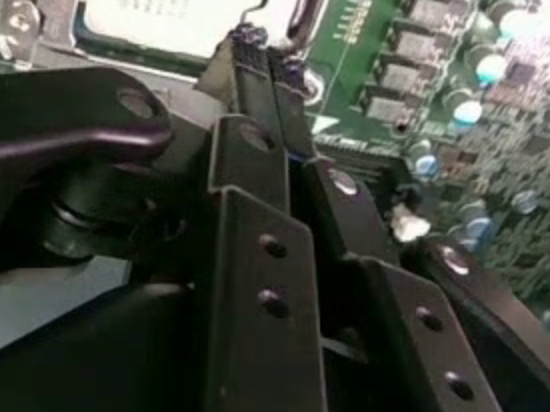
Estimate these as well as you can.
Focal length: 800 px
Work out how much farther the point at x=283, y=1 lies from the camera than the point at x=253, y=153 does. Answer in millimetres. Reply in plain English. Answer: The point at x=283, y=1 sits 89 millimeters further back.
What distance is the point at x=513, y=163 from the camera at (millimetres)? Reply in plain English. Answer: The point at x=513, y=163 sits about 253 millimeters away.
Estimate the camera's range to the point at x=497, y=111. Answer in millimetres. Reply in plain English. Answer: It's 241 millimeters away.
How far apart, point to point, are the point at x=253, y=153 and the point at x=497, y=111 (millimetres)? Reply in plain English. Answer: Approximately 146 millimeters.
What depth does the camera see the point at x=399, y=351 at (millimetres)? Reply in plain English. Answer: Estimated at 90 millimeters.
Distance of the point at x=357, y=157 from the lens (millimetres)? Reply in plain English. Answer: 243 millimeters, roughly.
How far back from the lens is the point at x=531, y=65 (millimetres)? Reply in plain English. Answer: Around 232 millimeters.
